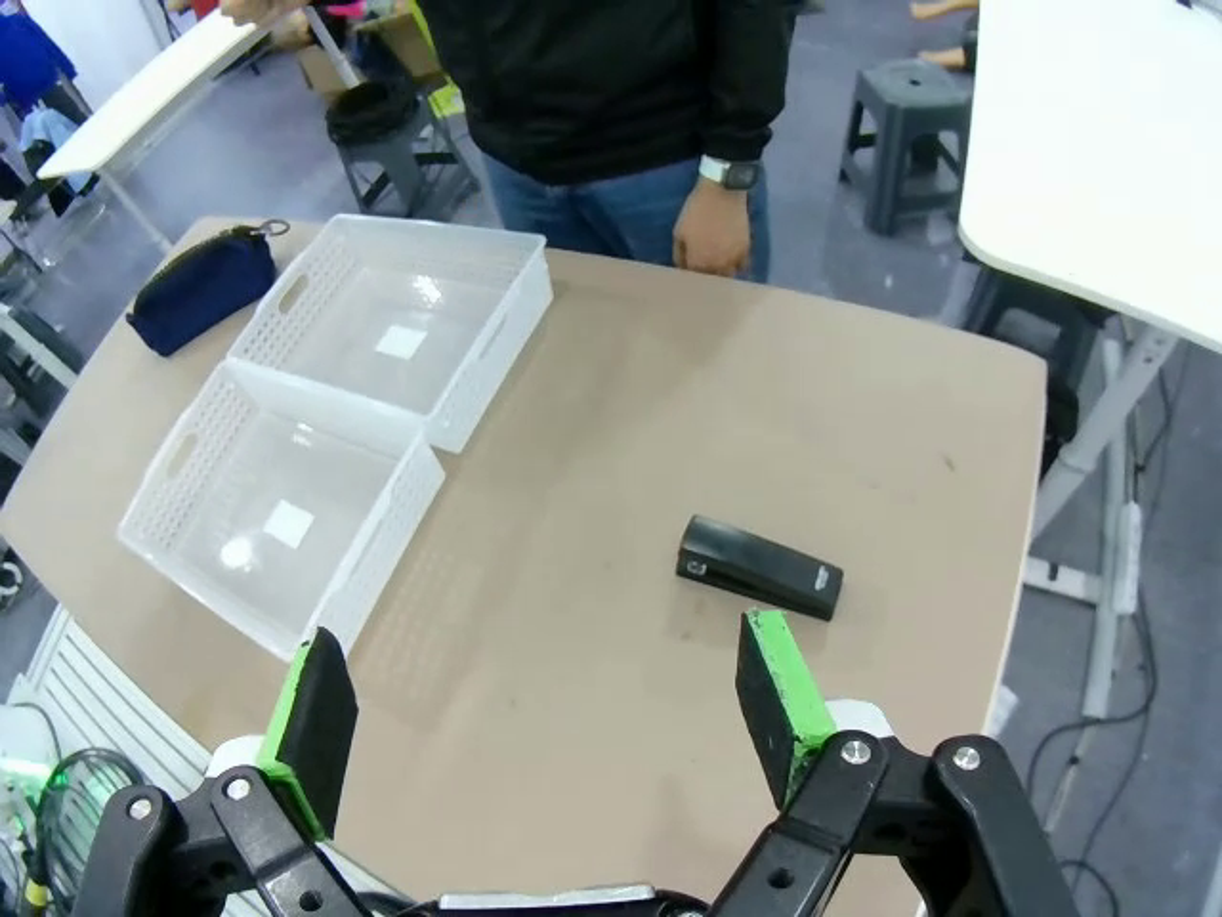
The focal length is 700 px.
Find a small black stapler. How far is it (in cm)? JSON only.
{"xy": [728, 558], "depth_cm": 45.4}
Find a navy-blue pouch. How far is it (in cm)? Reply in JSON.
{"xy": [226, 272], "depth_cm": 75.0}
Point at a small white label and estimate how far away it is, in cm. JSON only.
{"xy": [291, 520], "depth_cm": 60.3}
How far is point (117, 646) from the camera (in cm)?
58.1
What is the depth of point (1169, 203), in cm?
59.1
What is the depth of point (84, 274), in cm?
278.1
